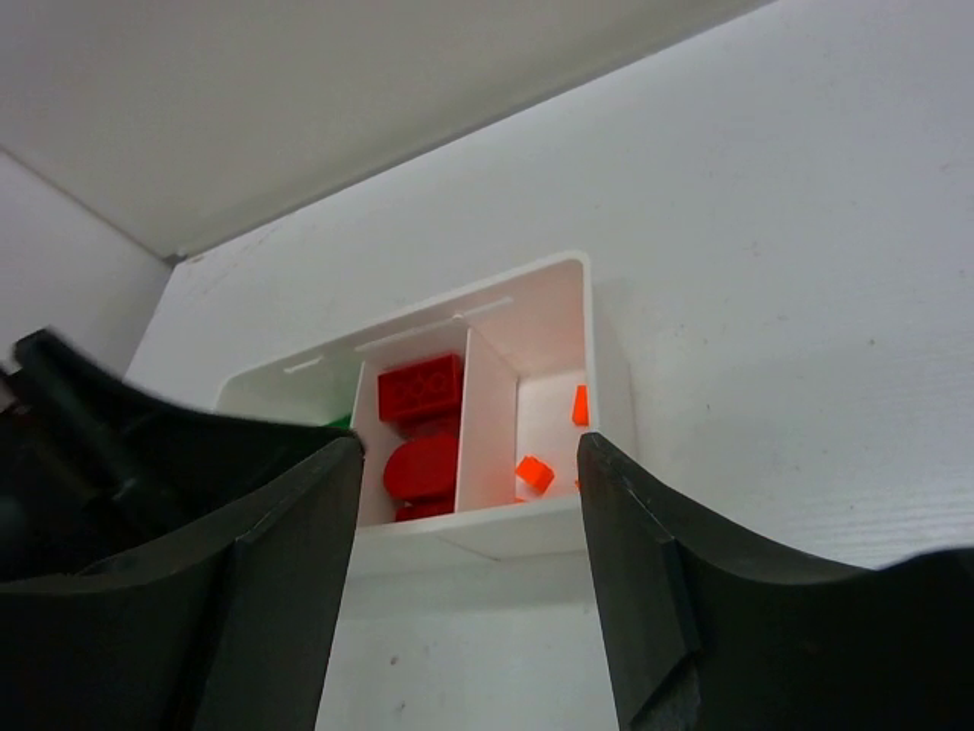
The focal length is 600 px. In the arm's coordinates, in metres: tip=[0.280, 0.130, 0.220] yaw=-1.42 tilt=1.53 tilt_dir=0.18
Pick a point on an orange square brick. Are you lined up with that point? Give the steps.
Orange square brick: at (533, 471)
Spot straight below the gripper: (701, 624)
Gap right in the picture ≈ -0.073 m
Gap up in the picture ≈ 0.090 m
Picture right, in the arm's axes = (cos(yaw), sin(yaw)) = (cos(-1.42), sin(-1.42)) = (0.150, -0.989)
Picture up, in the arm's axes = (-sin(yaw), cos(yaw)) = (0.989, 0.150)
Move = gap right × picture right + gap up × picture up = -0.073 × (0.150, -0.989) + 0.090 × (0.989, 0.150) = (0.078, 0.086) m
New position = tip + move = (0.280, 0.130) + (0.078, 0.086) = (0.358, 0.216) m
Length of the move = √(0.078² + 0.086²) = 0.116 m
Lined up (within 0.02 m)? 0.116 ≥ 0.02, so no
